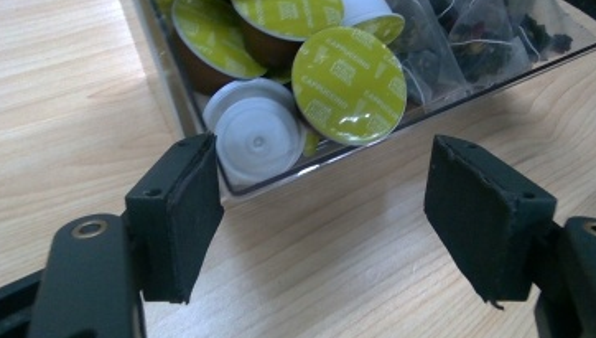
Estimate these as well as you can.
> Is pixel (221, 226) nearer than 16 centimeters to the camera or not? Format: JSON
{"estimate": false}
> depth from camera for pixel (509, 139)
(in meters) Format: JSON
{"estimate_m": 0.266}
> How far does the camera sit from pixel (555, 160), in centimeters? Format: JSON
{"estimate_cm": 25.8}
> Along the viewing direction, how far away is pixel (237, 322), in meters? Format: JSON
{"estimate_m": 0.182}
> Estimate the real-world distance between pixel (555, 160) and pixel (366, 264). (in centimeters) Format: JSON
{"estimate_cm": 17.1}
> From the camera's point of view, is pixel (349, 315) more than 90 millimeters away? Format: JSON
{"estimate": true}
